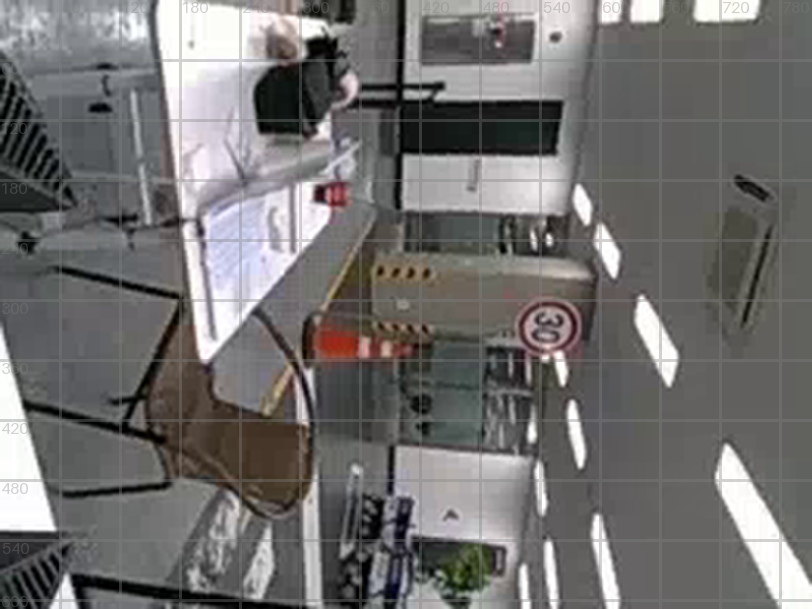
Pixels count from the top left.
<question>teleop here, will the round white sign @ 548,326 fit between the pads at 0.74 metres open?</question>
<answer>yes</answer>
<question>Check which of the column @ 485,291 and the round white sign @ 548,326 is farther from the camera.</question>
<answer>the column</answer>
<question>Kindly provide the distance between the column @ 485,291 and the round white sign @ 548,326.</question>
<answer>3.34 metres</answer>
